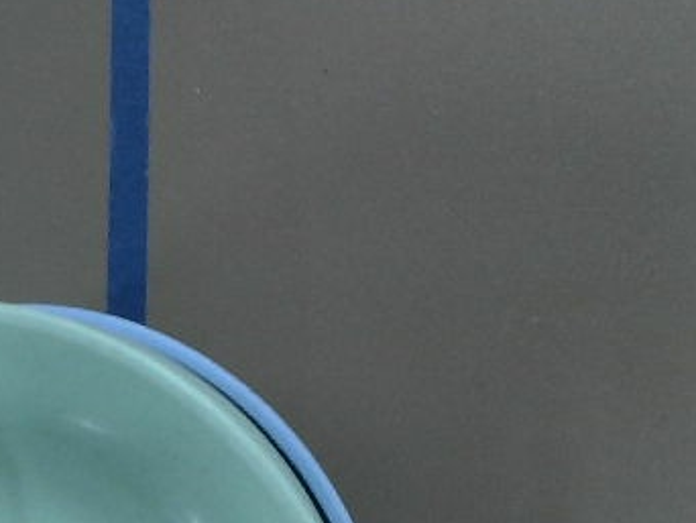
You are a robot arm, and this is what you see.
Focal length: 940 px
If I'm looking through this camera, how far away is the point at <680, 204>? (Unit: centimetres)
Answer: about 22.1 cm
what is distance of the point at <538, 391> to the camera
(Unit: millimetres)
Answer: about 223 mm
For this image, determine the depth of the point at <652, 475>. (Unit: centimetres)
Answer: about 22.2 cm
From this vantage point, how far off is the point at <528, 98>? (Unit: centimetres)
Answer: about 22.2 cm
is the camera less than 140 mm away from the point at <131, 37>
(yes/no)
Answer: no
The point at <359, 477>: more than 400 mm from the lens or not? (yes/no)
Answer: no
